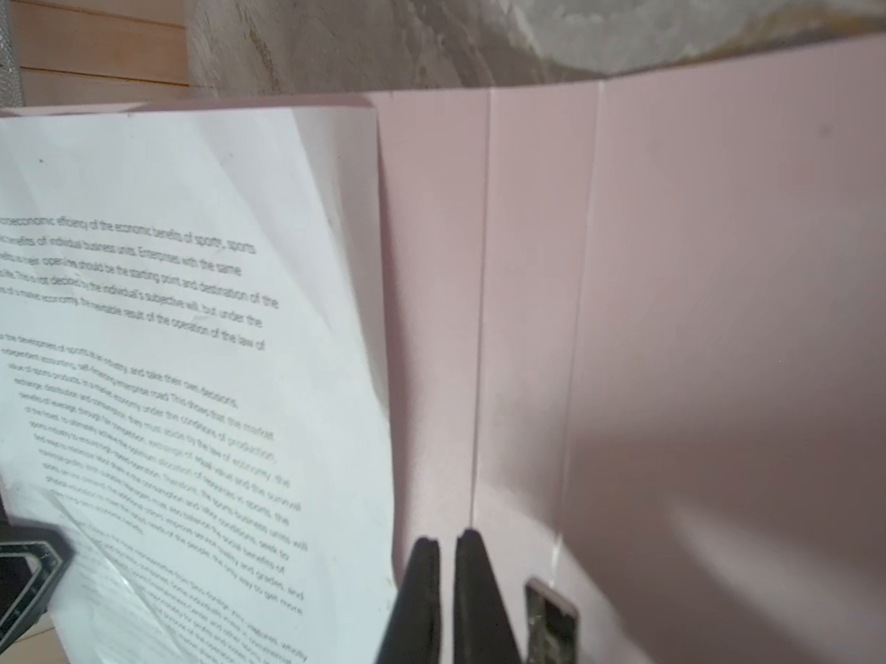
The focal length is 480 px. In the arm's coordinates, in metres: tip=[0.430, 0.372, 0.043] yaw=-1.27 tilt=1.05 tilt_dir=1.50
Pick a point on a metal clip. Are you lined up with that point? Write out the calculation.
Metal clip: pixel (557, 632)
Spot straight below the gripper: (498, 531)
Error right in the image ≈ 0.013 m
Error up in the image ≈ -0.015 m
Image right, in the arm's axes = (cos(yaw), sin(yaw)) = (cos(-1.27), sin(-1.27)) = (0.296, -0.955)
Image up, in the arm's axes = (-sin(yaw), cos(yaw)) = (0.955, 0.296)
Move = error right × image right + error up × image up = 0.013 × (0.296, -0.955) + (-0.015) × (0.955, 0.296) = (-0.010, -0.017) m
Goal = tip + move = (0.430, 0.372) + (-0.010, -0.017) = (0.420, 0.355) m
Length of the move = √((-0.010)² + (-0.017)²) = 0.01972 m
Lined up (within 0.02 m)? 0.01972 < 0.02, so yes
